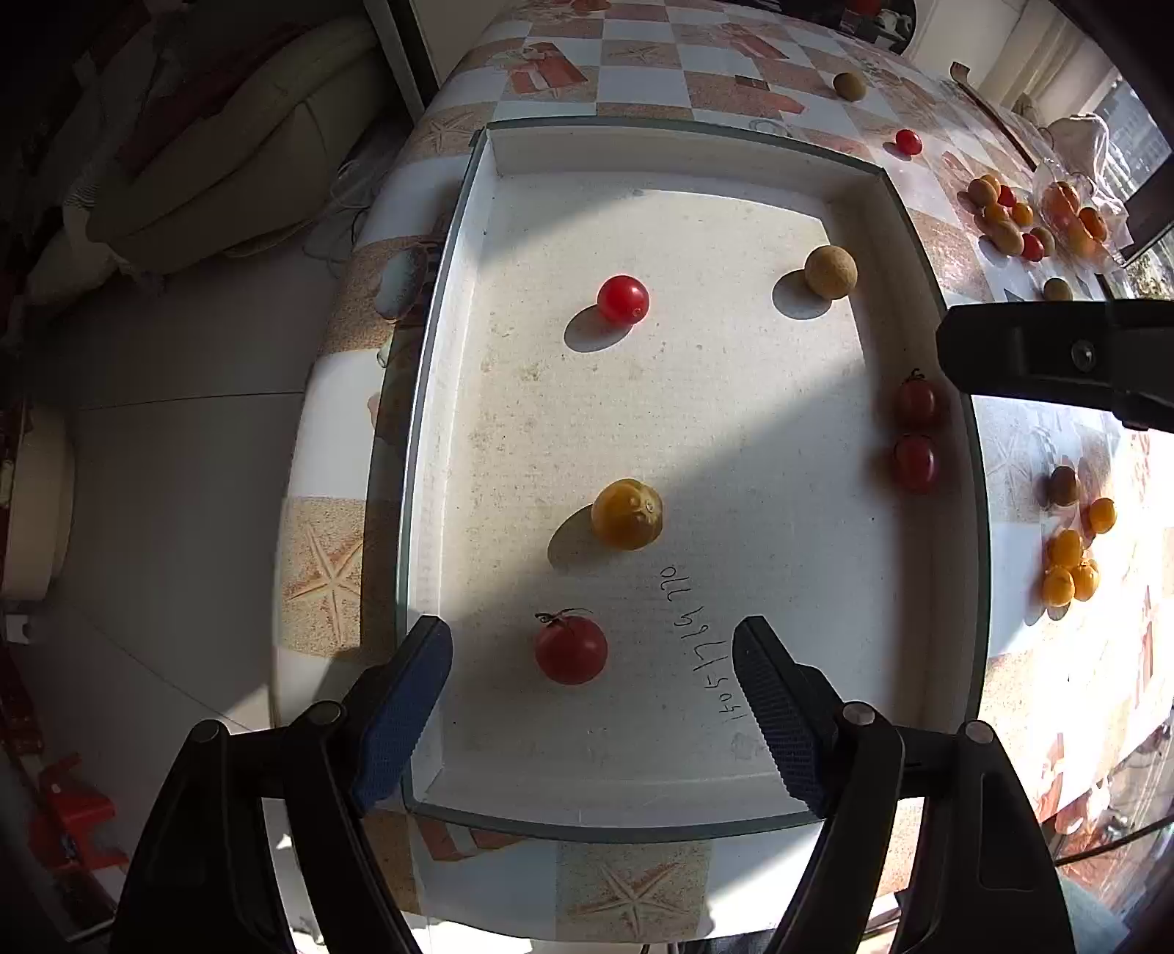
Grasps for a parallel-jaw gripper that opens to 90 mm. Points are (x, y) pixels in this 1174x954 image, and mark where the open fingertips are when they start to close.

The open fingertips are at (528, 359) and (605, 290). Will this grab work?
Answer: No

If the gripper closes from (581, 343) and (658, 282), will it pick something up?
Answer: Yes

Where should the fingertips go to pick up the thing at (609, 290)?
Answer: [[570, 308], [674, 316]]

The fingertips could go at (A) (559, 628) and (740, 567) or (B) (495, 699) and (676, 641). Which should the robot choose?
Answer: B

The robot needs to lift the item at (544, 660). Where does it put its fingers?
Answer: [[513, 619], [635, 670]]

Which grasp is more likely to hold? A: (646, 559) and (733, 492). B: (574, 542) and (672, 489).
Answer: B

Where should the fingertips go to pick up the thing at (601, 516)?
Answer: [[565, 495], [688, 543]]

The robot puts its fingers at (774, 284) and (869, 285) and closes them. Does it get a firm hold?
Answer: Yes

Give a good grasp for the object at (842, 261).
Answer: [[782, 252], [864, 313]]

